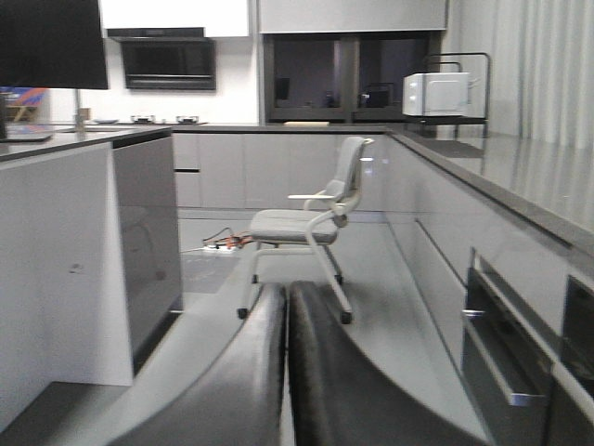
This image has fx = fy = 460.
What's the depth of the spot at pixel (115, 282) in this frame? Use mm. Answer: 1618 mm.
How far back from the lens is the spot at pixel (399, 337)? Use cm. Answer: 205.4 cm.
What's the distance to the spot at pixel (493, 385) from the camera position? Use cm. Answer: 125.0 cm.
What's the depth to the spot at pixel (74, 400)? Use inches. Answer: 64.0 in.
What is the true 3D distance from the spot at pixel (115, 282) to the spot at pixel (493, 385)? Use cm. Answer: 123.3 cm.
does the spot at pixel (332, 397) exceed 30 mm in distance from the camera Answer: Yes.
